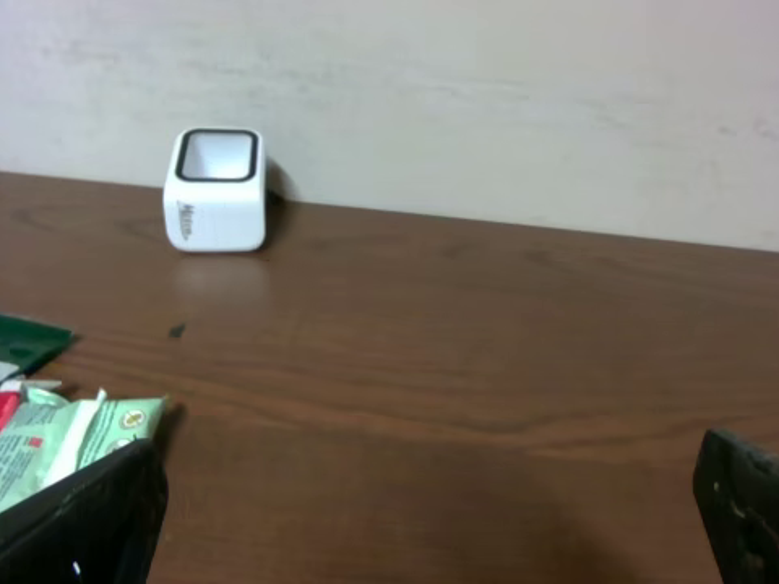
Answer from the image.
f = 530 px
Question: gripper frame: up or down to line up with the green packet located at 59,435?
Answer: down

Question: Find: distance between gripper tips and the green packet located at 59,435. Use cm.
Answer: 25.6 cm

